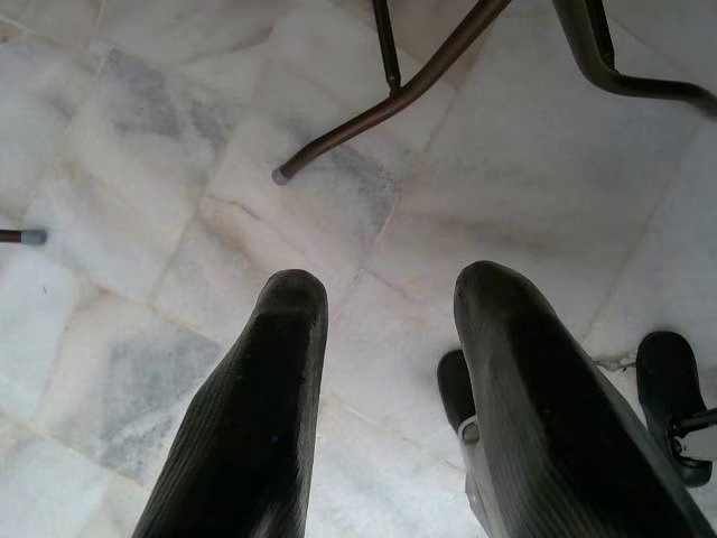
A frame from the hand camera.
Which object, the spot at <247, 33> or the spot at <653, 216>, has more distance to the camera?
spot at <247, 33>

Work out how far the spot at <49, 256> is from the camera's viewpoint. In m, please. Number only.
0.761

Depth of the spot at <253, 151> from the viewer in m? Number only.
0.728

Say the depth of the spot at <422, 425>. In m, please. Number only.
0.660

Let me know the depth of the spot at <588, 266>. In m, please. Number only.
0.652

